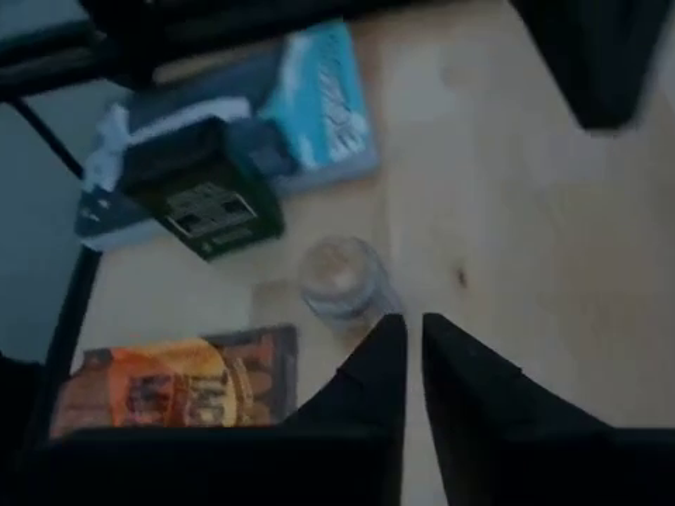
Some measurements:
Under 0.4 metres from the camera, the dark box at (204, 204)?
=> Yes
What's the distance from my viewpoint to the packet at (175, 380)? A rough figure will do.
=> Roughly 25 centimetres from the viewpoint.
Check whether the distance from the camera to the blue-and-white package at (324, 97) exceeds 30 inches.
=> No
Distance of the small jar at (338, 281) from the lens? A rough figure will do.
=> Maybe 20 centimetres.
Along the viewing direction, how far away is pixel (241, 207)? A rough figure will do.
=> Its depth is about 26 centimetres.
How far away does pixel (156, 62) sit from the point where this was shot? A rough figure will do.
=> It's 42 centimetres away.
